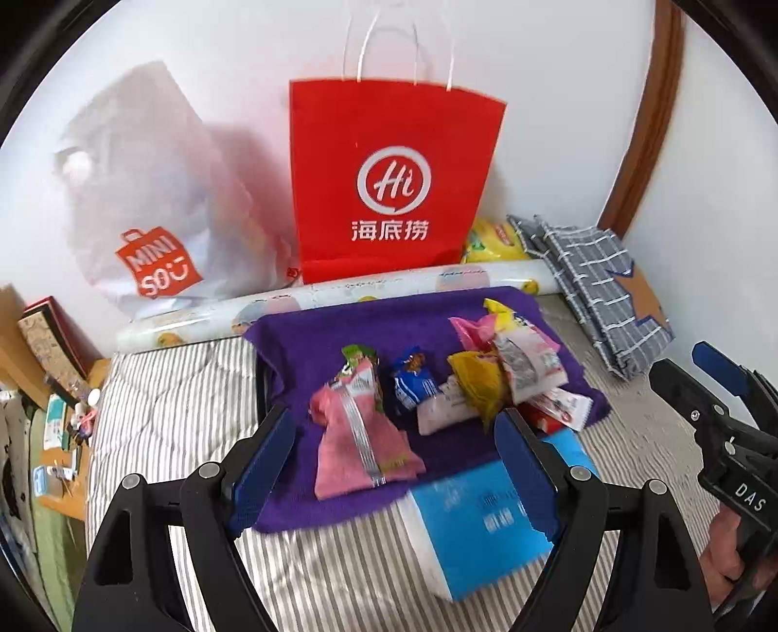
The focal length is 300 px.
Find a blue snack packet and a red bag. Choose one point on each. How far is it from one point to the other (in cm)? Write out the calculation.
Blue snack packet: at (414, 385), depth: about 26.6 cm
Red bag: at (390, 161), depth: about 28.7 cm
Gap in the image plane: about 23.3 cm
Depth gap = 28.7 - 26.6 = 2.1 cm
Distance = sqrt(gap in the image plane^2 + depth gap^2) = sqrt(23.3^2 + 2.1^2) = 23.4 cm
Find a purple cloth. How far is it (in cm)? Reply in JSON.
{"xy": [298, 345], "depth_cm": 31.8}
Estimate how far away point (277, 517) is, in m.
0.176
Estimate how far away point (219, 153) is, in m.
0.249
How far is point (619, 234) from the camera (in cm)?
55.3
